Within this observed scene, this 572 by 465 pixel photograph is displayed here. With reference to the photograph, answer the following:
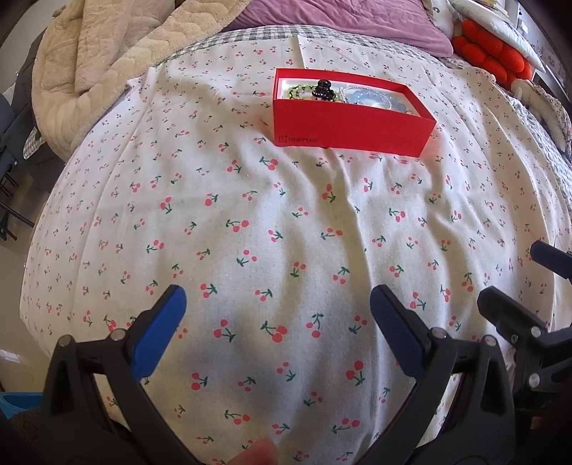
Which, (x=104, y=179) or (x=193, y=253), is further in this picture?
(x=104, y=179)

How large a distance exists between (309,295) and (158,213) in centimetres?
15.5

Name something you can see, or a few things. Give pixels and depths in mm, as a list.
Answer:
- cherry-print sheet [286,233]: 176 mm

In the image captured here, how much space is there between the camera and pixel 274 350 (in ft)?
0.429

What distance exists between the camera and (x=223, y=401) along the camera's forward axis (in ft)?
0.372

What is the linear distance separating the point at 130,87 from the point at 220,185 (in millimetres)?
423

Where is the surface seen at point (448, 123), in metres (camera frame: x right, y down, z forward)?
(0.278, -0.164, 0.245)

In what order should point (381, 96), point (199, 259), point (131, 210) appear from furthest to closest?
point (381, 96)
point (131, 210)
point (199, 259)

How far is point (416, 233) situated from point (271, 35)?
0.471 m

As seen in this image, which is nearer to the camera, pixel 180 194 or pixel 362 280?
pixel 362 280

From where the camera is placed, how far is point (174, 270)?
0.526ft

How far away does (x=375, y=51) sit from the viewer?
32.3 cm

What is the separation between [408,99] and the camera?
0.705 feet

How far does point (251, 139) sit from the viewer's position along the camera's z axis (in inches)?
8.34

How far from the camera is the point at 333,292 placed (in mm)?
149

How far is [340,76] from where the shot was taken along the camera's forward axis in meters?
0.221

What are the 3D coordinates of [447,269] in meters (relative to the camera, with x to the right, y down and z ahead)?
(0.150, 0.038, 0.147)

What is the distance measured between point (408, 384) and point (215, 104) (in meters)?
0.353
